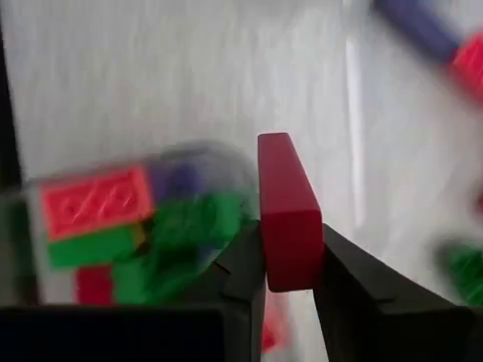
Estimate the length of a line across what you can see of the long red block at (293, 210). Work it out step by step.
Actual span ≈ 1.4 cm
Edges: (261, 214), (319, 208)
Apparent span = √((319 − 261)² + (214 − 208)²) = 58 px
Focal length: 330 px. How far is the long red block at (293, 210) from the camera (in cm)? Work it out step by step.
Depth = focal length × actual span / apparent span = 330 × 1.4 / 58 = 8.0 cm
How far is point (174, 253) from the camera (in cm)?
23.0
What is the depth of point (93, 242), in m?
0.232
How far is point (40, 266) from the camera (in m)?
0.282
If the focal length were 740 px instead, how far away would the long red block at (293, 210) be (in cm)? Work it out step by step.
Depth = focal length × actual span / apparent span = 740 × 1.4 / 58 = 17.9 cm
